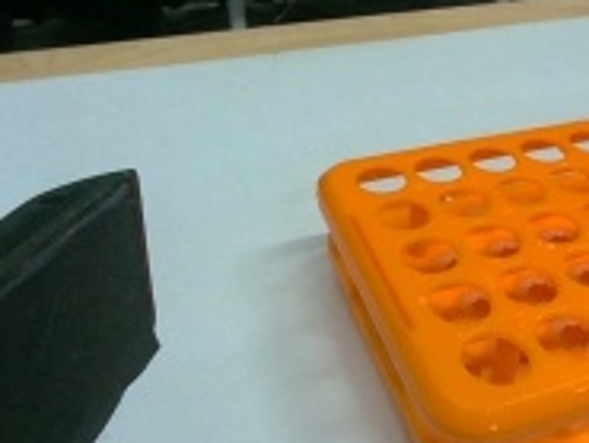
| the spot at pixel column 412, row 435 camera distance | 20 centimeters. |
| depth to the spot at pixel column 421, row 39 | 47 centimeters. |
| the spot at pixel column 151, row 103 distance to camera | 41 centimeters. |
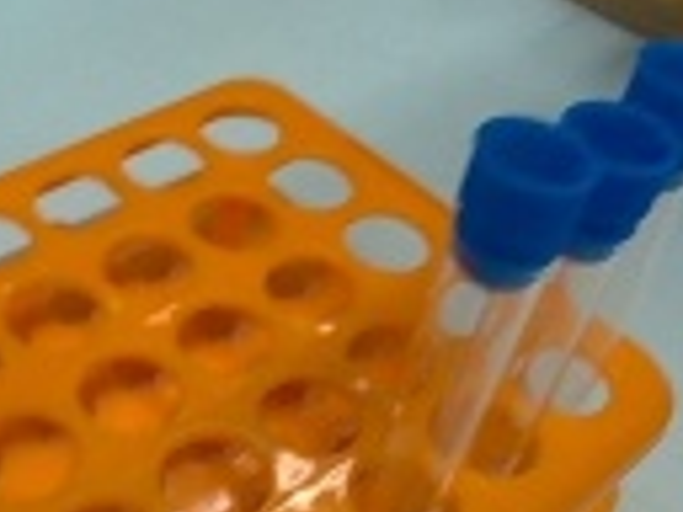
| the spot at pixel column 146, row 456 camera distance | 19 centimeters. |
| depth to the spot at pixel column 109, row 104 | 34 centimeters. |
| the spot at pixel column 584, row 146 distance to camera | 16 centimeters. |
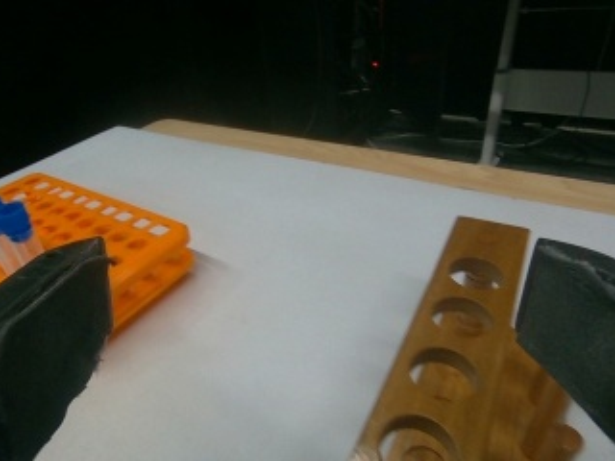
| the spot at pixel column 154, row 385 camera distance | 25 centimeters. |
| depth to the spot at pixel column 441, row 202 | 40 centimeters. |
| the spot at pixel column 423, row 241 distance to camera | 36 centimeters. |
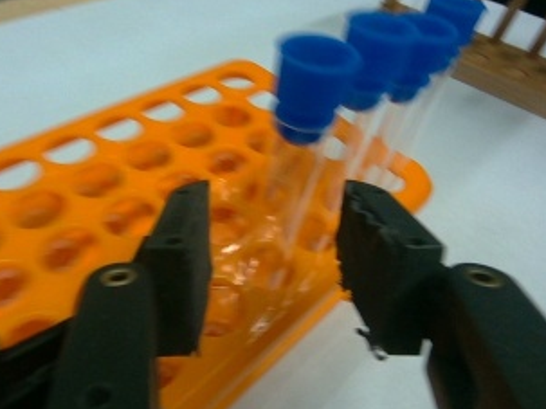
| the spot at pixel column 500, row 206 camera distance | 24 centimeters. |
| depth to the spot at pixel column 391, row 289 | 8 centimeters. |
| the spot at pixel column 431, row 332 distance to camera | 8 centimeters. |
